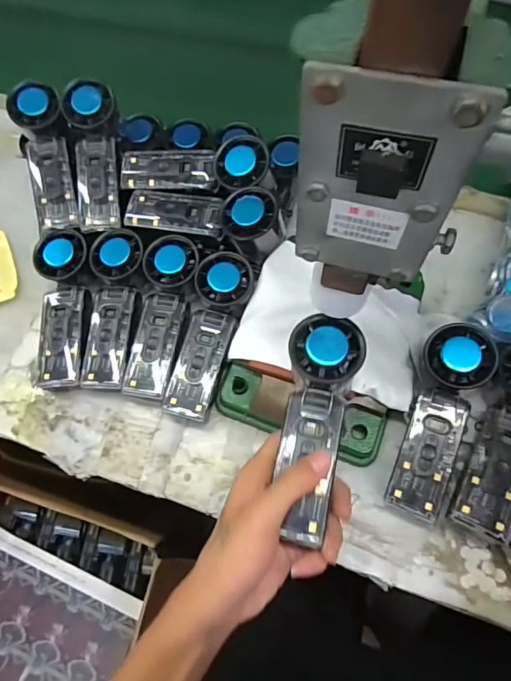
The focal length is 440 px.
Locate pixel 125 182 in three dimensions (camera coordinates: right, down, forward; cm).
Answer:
(-13.9, -17.0, 47.0)

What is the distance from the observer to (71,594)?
0.792 meters

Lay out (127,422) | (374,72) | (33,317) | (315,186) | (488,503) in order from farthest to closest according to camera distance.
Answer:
(33,317) → (127,422) → (488,503) → (315,186) → (374,72)

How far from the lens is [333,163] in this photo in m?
0.203

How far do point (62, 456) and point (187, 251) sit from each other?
0.236m

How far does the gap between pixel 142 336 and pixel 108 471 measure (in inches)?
5.24

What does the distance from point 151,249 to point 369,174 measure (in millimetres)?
295

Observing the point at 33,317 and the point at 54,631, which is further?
the point at 54,631

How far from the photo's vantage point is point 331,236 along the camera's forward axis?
250 millimetres

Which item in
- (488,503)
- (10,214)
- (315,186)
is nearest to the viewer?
(315,186)

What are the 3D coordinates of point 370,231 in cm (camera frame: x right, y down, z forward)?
(6.2, -5.9, 23.7)

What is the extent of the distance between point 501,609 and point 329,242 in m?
0.320

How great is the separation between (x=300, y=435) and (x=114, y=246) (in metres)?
0.275

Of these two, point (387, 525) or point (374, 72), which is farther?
point (387, 525)

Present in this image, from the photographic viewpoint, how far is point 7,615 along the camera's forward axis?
778 millimetres

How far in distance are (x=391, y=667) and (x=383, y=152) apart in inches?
22.22

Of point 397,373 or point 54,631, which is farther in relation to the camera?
point 54,631

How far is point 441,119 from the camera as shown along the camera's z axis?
16.7 cm

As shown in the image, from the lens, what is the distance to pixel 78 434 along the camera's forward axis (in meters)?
0.428

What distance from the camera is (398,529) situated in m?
0.378

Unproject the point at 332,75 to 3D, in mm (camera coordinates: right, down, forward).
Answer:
(29, -100, 165)

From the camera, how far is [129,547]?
821mm

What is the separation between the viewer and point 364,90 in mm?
168
